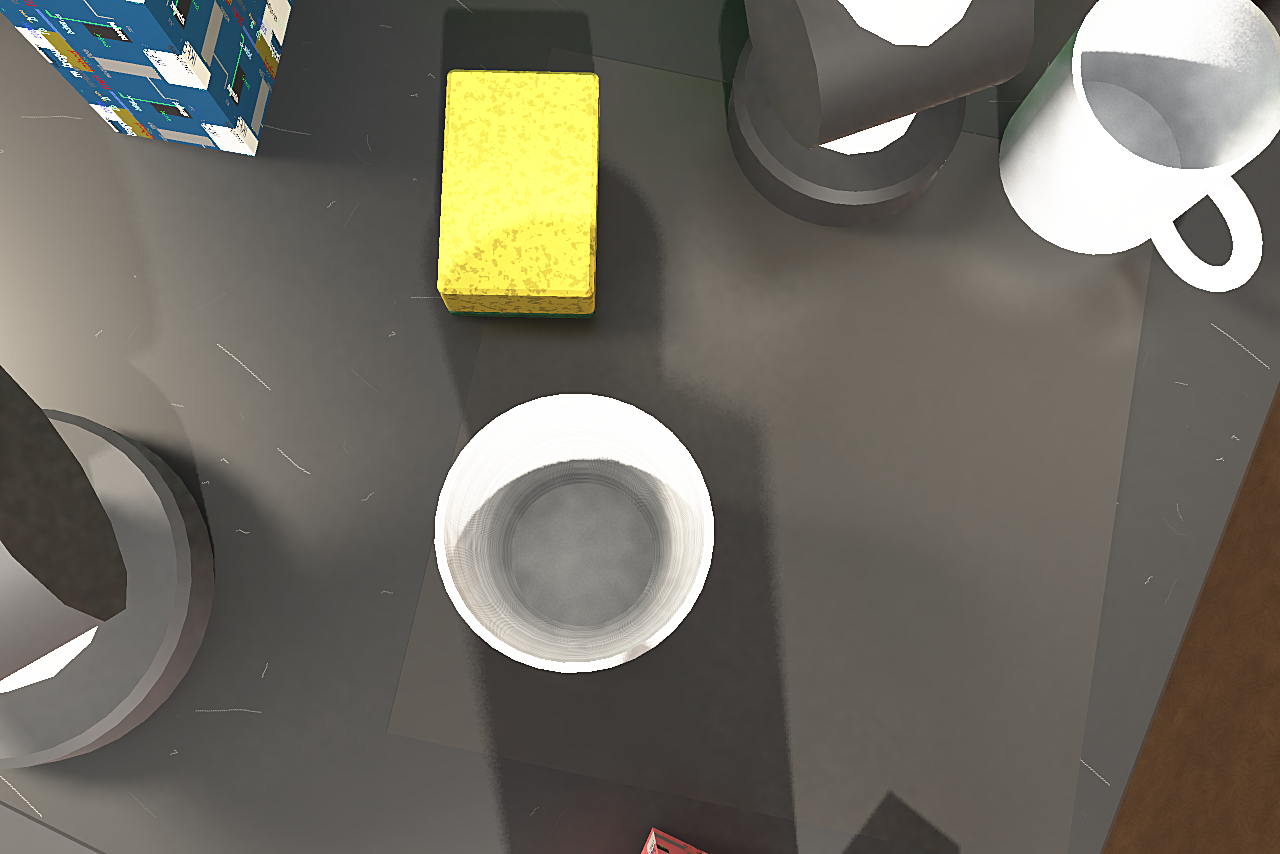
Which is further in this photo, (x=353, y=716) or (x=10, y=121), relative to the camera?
(x=10, y=121)

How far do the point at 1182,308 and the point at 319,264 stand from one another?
14.43 inches

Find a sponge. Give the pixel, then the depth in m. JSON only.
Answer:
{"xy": [520, 194], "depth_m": 0.493}

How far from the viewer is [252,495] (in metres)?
0.505

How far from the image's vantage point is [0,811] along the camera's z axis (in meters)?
1.170

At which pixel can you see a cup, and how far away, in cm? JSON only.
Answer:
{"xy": [574, 533], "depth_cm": 50.0}

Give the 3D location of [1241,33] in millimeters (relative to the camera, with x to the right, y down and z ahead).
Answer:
(227, -148, 467)

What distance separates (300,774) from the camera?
0.486 m

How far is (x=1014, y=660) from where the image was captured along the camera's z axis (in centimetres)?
49.8

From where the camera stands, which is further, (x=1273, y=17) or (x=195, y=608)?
(x=1273, y=17)

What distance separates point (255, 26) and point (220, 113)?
0.044 meters

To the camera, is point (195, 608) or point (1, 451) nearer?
point (1, 451)

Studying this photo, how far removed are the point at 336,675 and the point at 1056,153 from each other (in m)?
0.348

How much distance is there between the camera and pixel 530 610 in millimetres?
482

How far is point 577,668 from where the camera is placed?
394mm

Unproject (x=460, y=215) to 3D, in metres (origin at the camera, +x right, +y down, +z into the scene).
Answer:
(-0.071, -0.084, 0.491)

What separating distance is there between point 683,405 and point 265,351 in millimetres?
175

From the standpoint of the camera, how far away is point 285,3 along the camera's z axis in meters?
0.534

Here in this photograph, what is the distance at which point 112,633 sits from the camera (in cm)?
46.0
